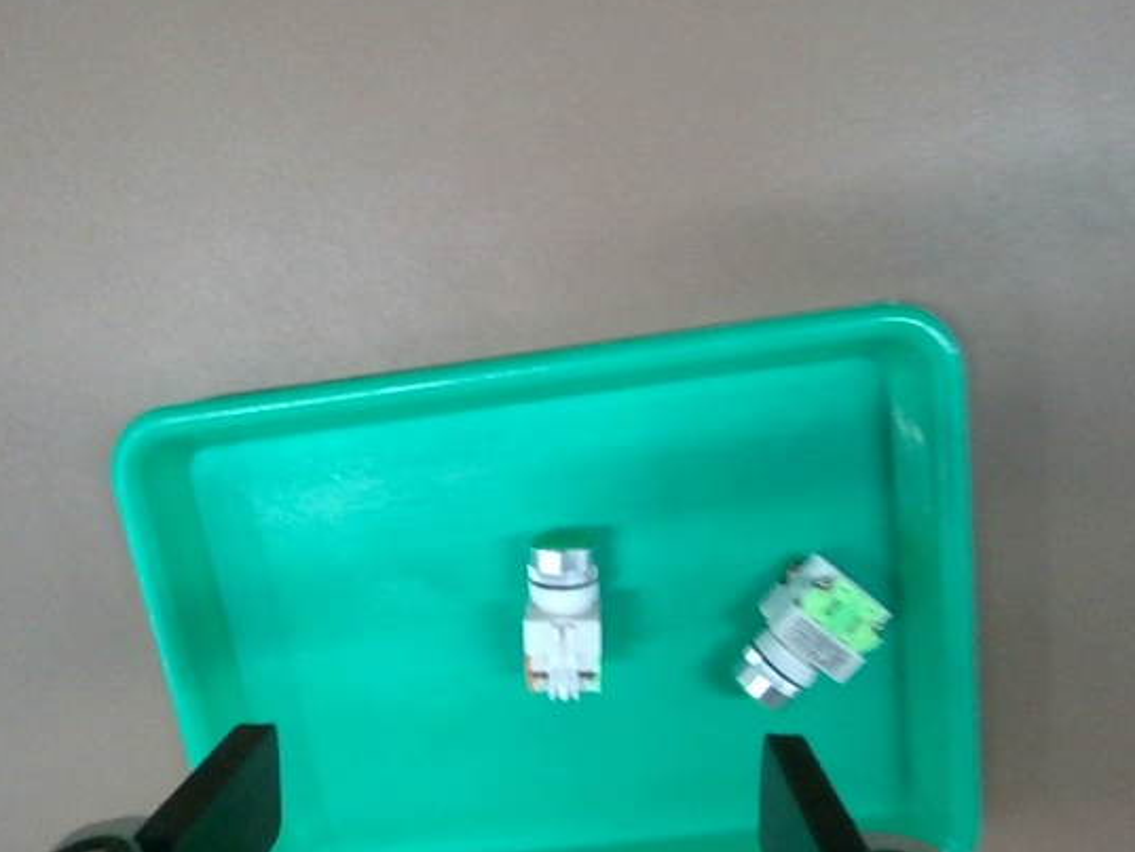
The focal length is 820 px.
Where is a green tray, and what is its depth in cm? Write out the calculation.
Pixel: (328, 535)
Edge pixels: (172, 694), (971, 581)
Size in the image = √((971 - 172)² + (694 - 581)²) = 807 px
Physical size ≈ 33.4 cm
Distance from the camera = focal length · physical size / size in the image = 820 · 33.4 / 807 = 33.9 cm
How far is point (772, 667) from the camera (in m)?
0.332
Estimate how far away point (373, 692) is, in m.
0.372
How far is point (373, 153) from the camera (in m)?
0.319
